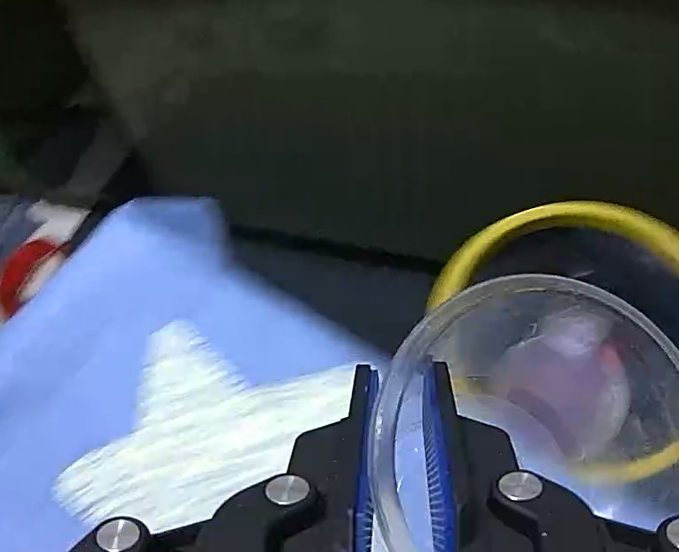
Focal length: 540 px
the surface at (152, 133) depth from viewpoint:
1111 millimeters
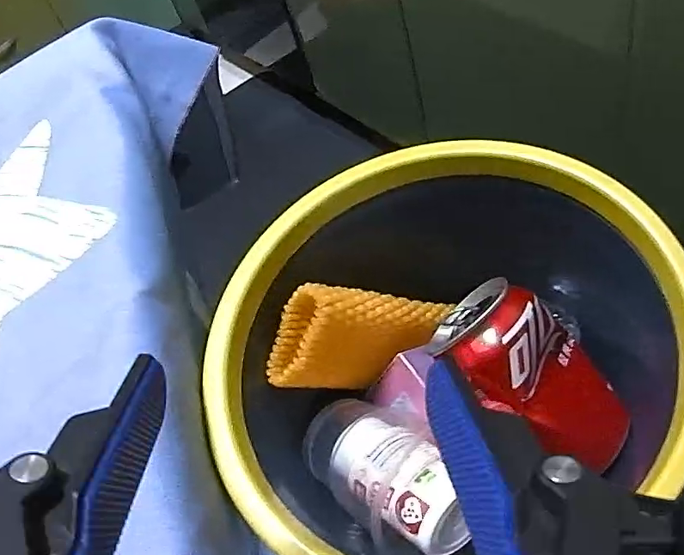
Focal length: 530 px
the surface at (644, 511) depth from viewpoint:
71 millimeters
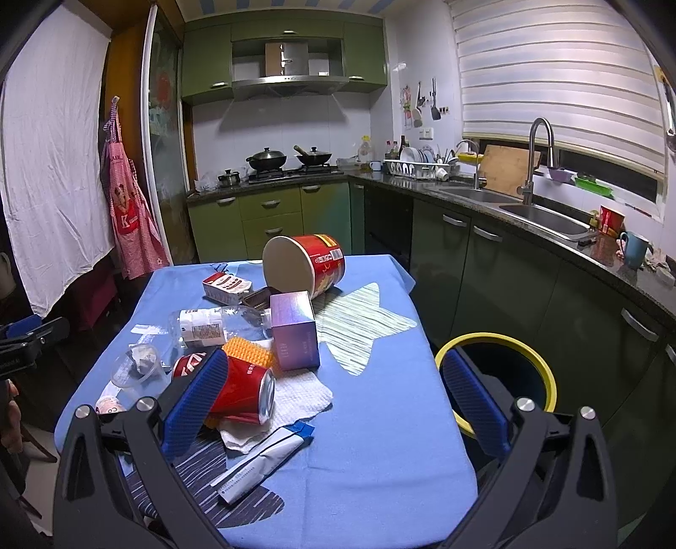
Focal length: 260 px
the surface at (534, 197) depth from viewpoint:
987 millimeters
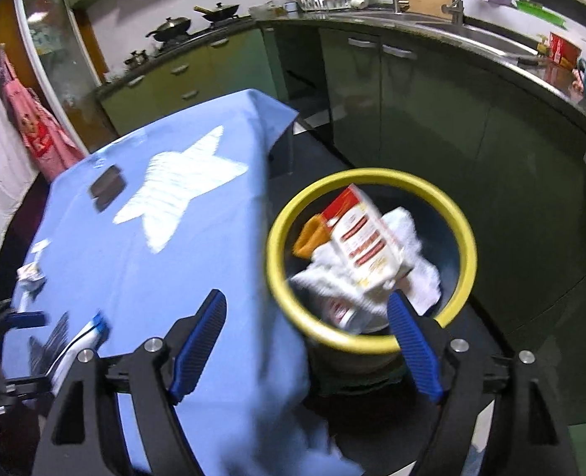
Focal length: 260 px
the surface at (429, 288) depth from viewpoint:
272 millimeters
